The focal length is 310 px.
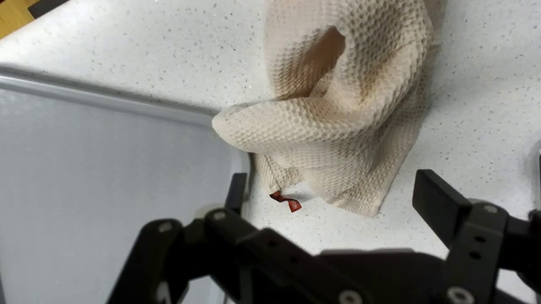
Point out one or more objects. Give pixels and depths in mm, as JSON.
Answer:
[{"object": "small red tag", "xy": [292, 202], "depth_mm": 338}]

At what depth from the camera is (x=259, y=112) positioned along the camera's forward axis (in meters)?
0.244

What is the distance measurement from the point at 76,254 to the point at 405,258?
1.362 ft

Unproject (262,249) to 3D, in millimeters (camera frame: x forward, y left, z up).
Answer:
(88, 3, -29)

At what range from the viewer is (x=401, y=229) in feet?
1.216

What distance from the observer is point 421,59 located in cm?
19.9

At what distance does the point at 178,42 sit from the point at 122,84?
0.070 metres

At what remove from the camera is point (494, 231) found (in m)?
0.094

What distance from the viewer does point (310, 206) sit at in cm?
35.6

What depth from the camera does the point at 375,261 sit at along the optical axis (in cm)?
9.1

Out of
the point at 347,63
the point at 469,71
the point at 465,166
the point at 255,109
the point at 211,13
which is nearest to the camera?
the point at 347,63

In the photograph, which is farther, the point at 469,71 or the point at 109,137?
the point at 109,137

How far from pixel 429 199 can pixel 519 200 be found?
11.78 inches

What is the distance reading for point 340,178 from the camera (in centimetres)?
29.8

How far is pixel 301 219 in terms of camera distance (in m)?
0.363

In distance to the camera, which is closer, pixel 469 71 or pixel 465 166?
pixel 469 71

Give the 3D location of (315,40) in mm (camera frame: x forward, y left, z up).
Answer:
(199, -27, 70)

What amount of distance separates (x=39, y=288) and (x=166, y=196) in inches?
9.23
